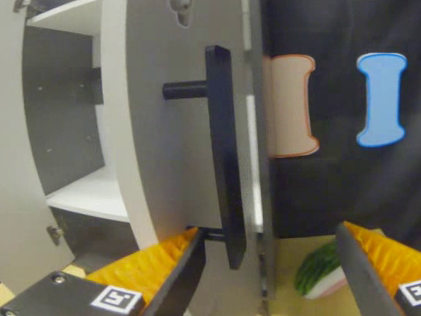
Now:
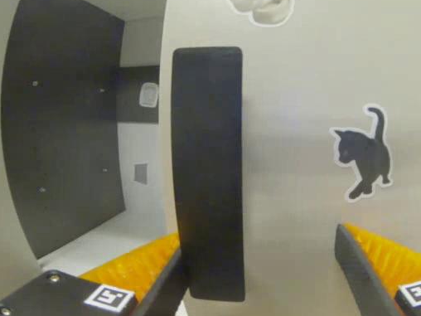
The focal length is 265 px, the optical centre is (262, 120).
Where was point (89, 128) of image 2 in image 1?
[76, 111]
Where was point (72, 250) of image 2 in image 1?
[69, 190]
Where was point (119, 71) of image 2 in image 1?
[92, 71]
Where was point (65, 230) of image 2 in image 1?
[64, 178]
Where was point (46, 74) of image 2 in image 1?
[46, 82]
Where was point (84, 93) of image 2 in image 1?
[71, 90]
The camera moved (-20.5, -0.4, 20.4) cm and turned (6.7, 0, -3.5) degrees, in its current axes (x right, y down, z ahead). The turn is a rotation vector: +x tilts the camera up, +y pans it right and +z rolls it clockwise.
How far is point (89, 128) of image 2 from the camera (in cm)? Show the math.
Match in image 1: (76, 111)
Lens distortion: too large to triangulate
Estimated depth ≈ 38.3 cm
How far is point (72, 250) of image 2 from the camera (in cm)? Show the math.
Match in image 1: (69, 190)
Lens distortion: too large to triangulate
Estimated depth ≈ 27.2 cm
